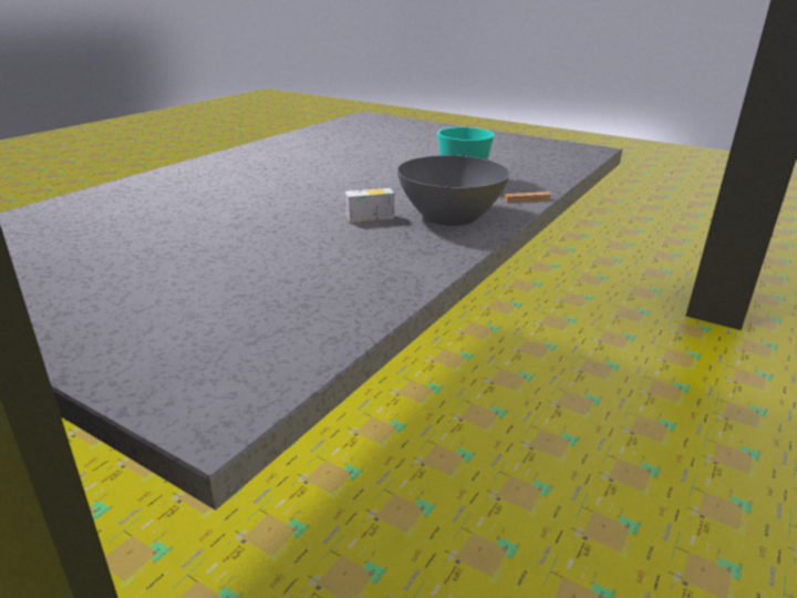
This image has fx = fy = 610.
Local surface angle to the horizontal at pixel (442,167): 68°
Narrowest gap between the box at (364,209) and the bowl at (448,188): 0.012 m
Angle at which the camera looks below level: 28°
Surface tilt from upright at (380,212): 0°
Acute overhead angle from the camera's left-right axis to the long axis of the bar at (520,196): 11°
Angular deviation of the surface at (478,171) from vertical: 22°
